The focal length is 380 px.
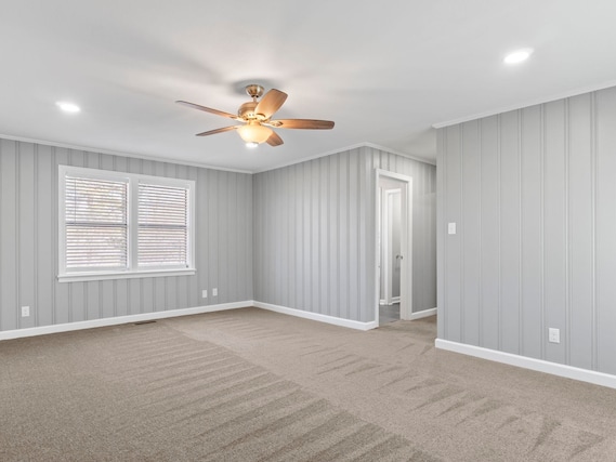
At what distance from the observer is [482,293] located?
12.9ft

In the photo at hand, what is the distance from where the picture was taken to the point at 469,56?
8.82 ft

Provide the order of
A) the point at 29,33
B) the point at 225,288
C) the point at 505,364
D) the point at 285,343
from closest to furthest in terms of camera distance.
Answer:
the point at 29,33
the point at 505,364
the point at 285,343
the point at 225,288

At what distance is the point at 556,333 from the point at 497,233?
40.6 inches

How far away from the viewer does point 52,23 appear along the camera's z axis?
2214 millimetres

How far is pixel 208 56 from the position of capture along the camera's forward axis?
2640 mm

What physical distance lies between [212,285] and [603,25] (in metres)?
5.80

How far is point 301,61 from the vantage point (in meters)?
2.72

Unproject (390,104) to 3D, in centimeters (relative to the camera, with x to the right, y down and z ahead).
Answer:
(78, -120, 363)

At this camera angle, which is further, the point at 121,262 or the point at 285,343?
the point at 121,262

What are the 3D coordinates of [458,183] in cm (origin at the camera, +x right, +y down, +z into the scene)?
(161, -51, 411)

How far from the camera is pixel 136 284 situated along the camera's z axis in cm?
566

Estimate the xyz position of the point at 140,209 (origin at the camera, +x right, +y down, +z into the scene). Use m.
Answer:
(-2.55, -0.33, 5.73)

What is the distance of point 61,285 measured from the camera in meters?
5.00

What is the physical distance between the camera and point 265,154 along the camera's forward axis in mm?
5639

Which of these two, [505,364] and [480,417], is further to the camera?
[505,364]

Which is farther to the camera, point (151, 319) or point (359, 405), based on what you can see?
point (151, 319)

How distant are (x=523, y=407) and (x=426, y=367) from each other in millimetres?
951

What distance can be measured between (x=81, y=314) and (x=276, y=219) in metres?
3.20

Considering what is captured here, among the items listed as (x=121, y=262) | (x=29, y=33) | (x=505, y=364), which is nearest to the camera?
(x=29, y=33)

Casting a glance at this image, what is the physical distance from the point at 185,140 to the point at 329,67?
264 centimetres

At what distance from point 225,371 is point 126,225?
3201 millimetres

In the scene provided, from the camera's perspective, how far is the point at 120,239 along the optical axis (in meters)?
5.55
